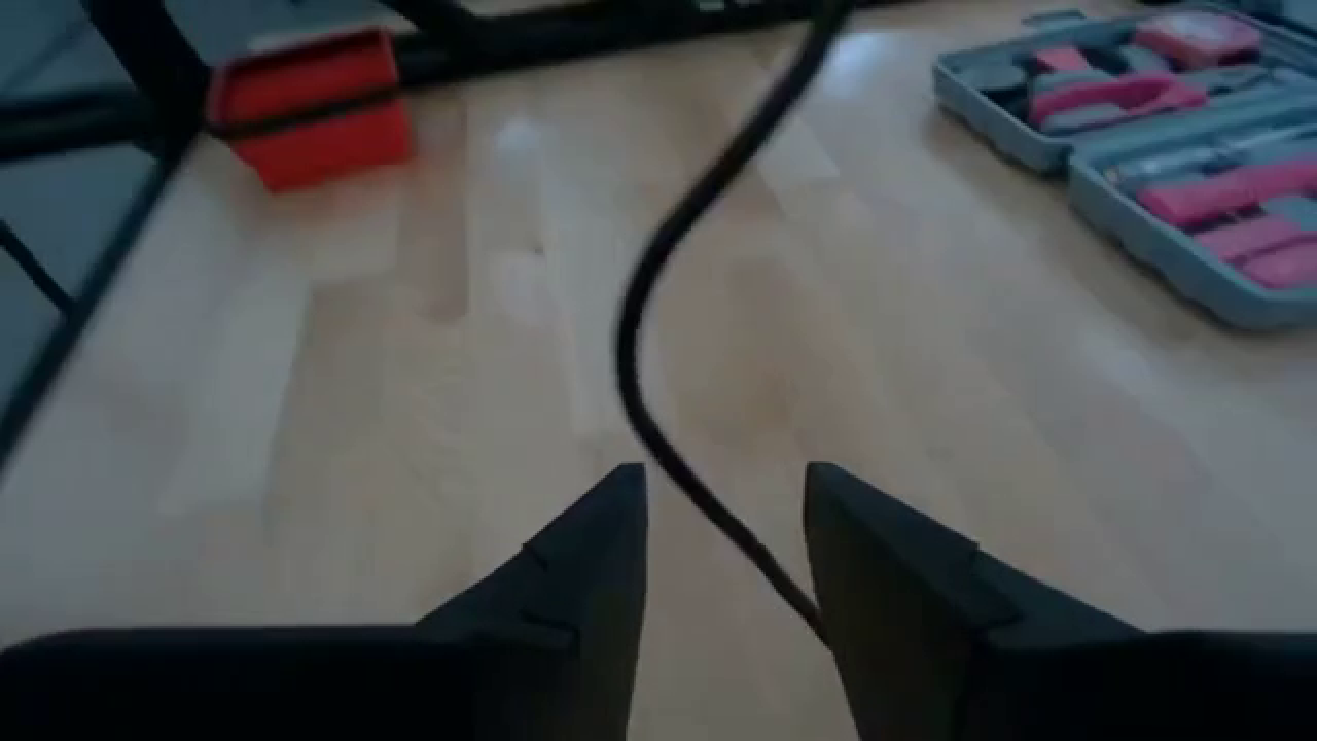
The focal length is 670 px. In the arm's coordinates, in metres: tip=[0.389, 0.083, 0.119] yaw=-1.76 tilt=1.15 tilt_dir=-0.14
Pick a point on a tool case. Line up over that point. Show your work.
Tool case: at (1149, 103)
Where the gripper would land: (747, 729)
Offset right in the image ≈ 0.258 m
Offset up in the image ≈ 0.312 m
Image right, in the arm's axes = (cos(yaw), sin(yaw)) = (cos(-1.76), sin(-1.76)) = (-0.188, -0.982)
Image up, in the arm's axes = (-sin(yaw), cos(yaw)) = (0.982, -0.188)
Move = offset right · image right + offset up · image up = 0.258 · (-0.188, -0.982) + 0.312 · (0.982, -0.188) = (0.258, -0.312) m
Goal = tip + move = (0.389, 0.083) + (0.258, -0.312) = (0.647, -0.229) m
Distance to move = √(0.258² + (-0.312)²) = 0.405 m
Lined up to begin with (within 0.02 m)? 0.405 ≥ 0.02, so no
